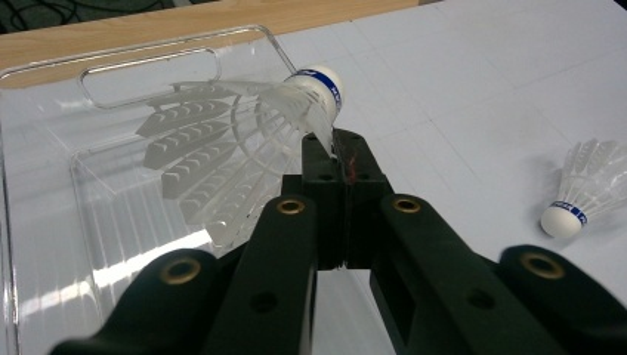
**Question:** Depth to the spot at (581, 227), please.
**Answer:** It's roughly 0.266 meters from the lens.

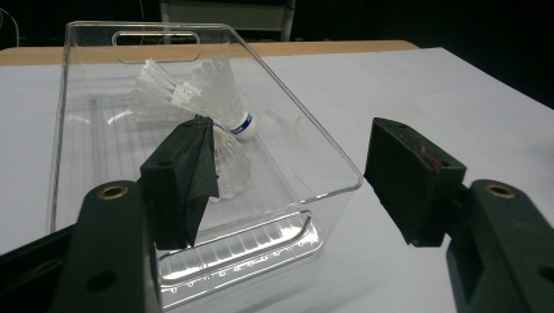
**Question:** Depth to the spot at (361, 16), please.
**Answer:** It's roughly 1.425 meters from the lens.

